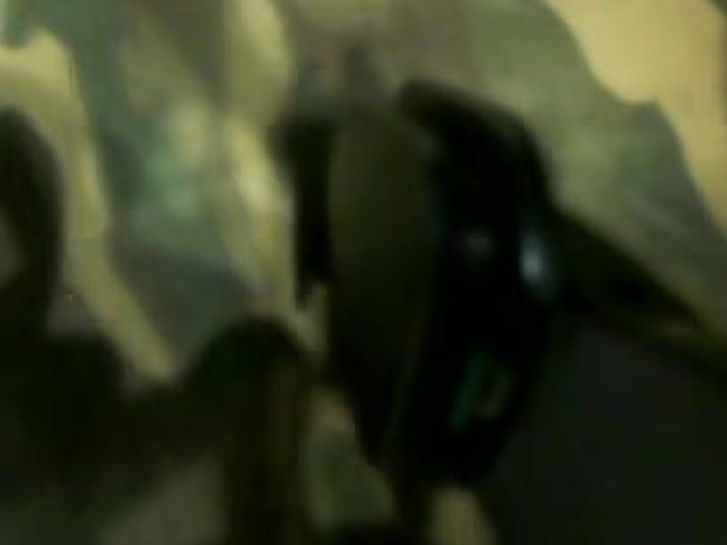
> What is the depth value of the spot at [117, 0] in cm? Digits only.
17.2
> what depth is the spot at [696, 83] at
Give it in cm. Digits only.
16.9
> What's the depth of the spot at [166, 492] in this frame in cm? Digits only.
19.3
